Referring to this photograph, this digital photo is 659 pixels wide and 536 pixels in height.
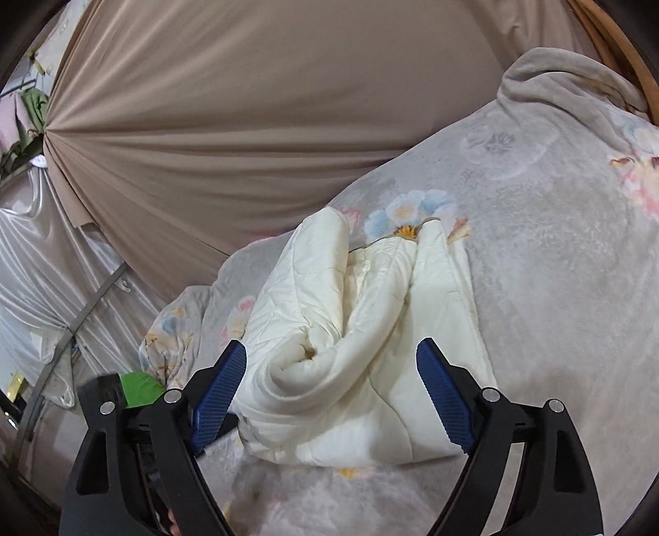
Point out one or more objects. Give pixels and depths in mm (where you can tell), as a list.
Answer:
- beige drape (255, 116): 422 mm
- cream quilted garment (354, 342)
- floral blanket (548, 264): 169 mm

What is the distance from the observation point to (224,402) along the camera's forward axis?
0.09 meters

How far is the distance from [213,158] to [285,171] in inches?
6.76

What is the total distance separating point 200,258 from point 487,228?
73.7 cm

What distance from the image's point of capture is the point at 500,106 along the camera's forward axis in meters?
0.33

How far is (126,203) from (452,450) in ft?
2.98

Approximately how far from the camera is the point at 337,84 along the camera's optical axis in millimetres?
375

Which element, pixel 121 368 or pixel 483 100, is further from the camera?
pixel 121 368

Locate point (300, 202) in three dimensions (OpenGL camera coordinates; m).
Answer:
(-0.070, 0.173, -0.574)

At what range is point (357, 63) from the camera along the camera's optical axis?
34.1 centimetres

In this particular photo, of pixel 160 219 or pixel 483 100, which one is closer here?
pixel 483 100

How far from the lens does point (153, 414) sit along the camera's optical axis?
0.06m

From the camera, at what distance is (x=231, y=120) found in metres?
0.42

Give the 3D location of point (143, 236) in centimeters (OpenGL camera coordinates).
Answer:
(-59.6, 13.2, -64.8)

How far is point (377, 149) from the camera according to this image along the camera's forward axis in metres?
0.48

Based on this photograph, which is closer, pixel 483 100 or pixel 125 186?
pixel 483 100

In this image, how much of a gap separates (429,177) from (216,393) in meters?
0.43

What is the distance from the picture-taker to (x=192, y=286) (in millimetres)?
795
